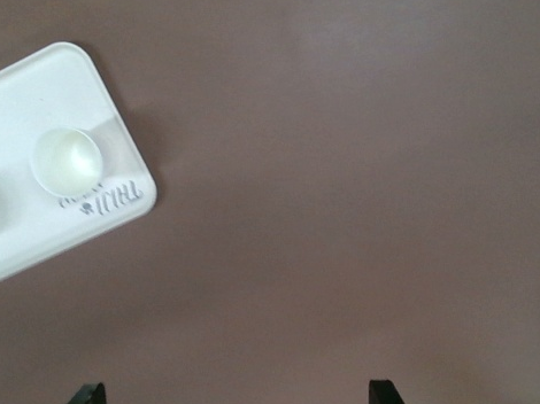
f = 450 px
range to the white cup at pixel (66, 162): 52.7 cm
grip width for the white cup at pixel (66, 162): 7.9 cm
